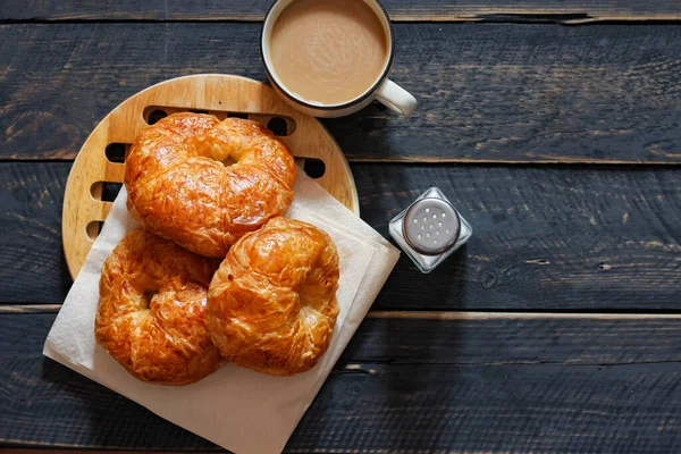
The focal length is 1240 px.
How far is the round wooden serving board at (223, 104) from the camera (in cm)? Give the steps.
Edges: (60, 228), (349, 163)
Real size ≈ 21.1 cm
Size in the image = √((349 − 60)² + (228 − 163)²) = 296 px
Distance = focal length × real size ÷ size in the image = 1240 × 21.1 ÷ 296 = 88.4 cm
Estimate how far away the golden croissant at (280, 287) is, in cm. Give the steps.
Edges: (278, 216), (278, 376)
Real size ≈ 10.5 cm
Size in the image = 376 − 216 = 160 px
Distance = focal length × real size ÷ size in the image = 1240 × 10.5 ÷ 160 = 81.4 cm
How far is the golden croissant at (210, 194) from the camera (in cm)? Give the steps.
Edges: (124, 184), (294, 184)
Real size ≈ 11.5 cm
Size in the image = 294 − 124 = 170 px
Distance = focal length × real size ÷ size in the image = 1240 × 11.5 ÷ 170 = 83.9 cm
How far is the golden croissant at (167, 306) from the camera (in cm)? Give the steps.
Edges: (142, 228), (142, 380)
Real size ≈ 10.4 cm
Size in the image = 380 − 228 = 152 px
Distance = focal length × real size ÷ size in the image = 1240 × 10.4 ÷ 152 = 84.8 cm
